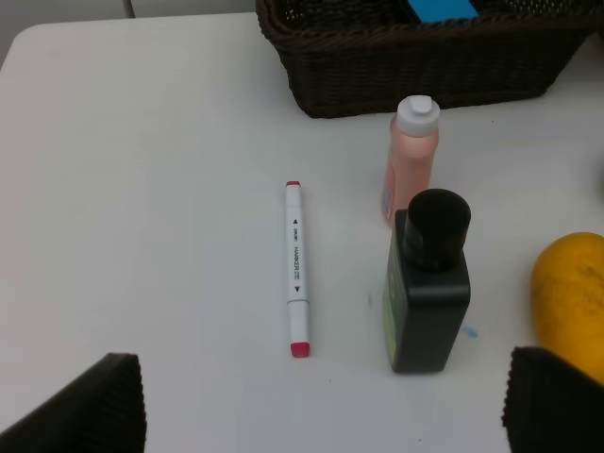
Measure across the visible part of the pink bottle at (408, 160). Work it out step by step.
Real span ≈ 3.1 cm
Edges: (388, 158), (431, 163)
Apparent span = √((431 − 388)² + (163 − 158)²) = 43 px
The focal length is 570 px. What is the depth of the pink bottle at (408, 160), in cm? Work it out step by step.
Distance from the camera = focal length × real span / apparent span = 570 × 3.1 / 43 = 41.1 cm
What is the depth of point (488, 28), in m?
0.445
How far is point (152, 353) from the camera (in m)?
0.394
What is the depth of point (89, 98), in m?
0.554
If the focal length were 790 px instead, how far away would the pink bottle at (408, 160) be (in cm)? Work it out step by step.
Distance from the camera = focal length × real span / apparent span = 790 × 3.1 / 43 = 57.0 cm
